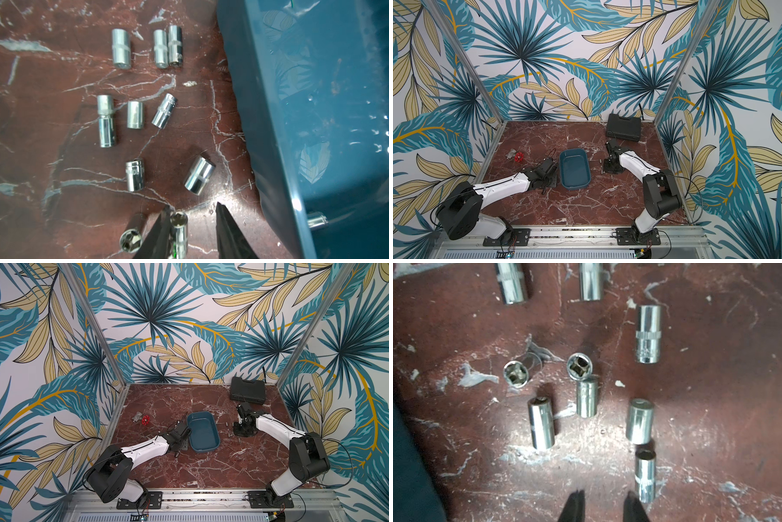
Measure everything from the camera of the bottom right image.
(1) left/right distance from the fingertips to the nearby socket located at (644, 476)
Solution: right by 0.9 in
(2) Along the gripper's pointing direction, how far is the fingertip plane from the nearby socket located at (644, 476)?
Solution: 1.3 in
